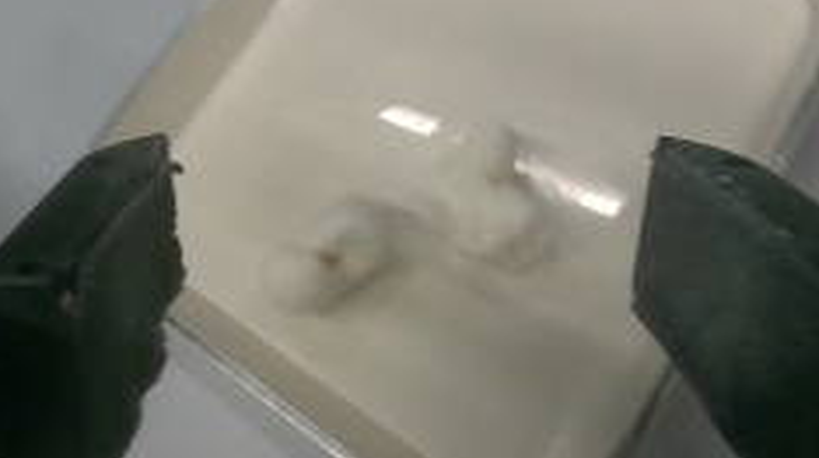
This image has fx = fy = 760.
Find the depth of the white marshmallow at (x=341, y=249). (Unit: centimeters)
approximately 16.3 centimeters

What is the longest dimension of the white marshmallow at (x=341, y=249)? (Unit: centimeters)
approximately 3.1 centimeters

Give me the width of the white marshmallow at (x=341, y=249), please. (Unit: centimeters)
approximately 1.6 centimeters

